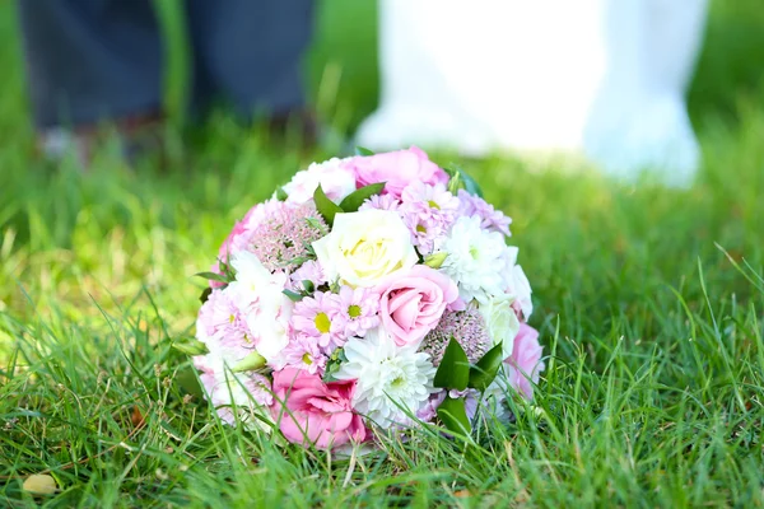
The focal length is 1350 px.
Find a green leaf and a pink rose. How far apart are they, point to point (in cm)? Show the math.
Green leaf: pixel (453, 368), depth ≈ 88.1 cm
Pink rose: pixel (396, 169), depth ≈ 95.4 cm
Offset in the image plane ≈ 14.0 cm
Depth offset = 95.4 − 88.1 = 7.3 cm
Straight-line distance = √(offset in the image plane² + depth offset²) = √(14.0² + 7.3²) = 15.8 cm
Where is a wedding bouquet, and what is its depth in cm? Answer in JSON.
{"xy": [366, 306], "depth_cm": 87.0}
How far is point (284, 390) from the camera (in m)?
0.90
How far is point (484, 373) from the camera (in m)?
0.89
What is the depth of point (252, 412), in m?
0.91
